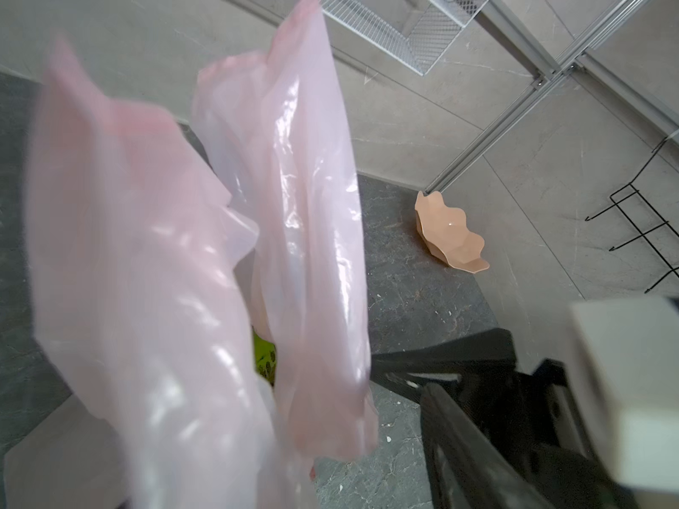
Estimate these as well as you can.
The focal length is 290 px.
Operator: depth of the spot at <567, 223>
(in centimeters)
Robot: 69.6
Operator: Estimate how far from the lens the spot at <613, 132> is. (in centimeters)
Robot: 62.8
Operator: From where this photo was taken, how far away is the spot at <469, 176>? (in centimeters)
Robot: 89.8
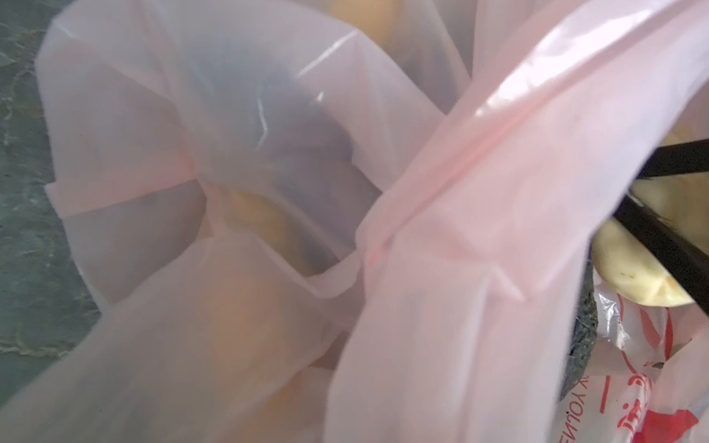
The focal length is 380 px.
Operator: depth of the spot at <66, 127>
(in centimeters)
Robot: 13.3
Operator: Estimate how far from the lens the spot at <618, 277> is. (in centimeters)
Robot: 14.2
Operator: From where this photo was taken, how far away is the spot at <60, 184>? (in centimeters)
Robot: 13.2
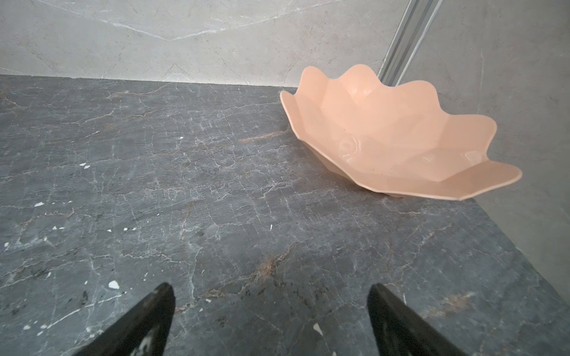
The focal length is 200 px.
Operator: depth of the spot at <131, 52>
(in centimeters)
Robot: 36.5
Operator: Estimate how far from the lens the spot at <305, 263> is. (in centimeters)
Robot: 18.1
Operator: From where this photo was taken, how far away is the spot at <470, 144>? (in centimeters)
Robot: 24.0
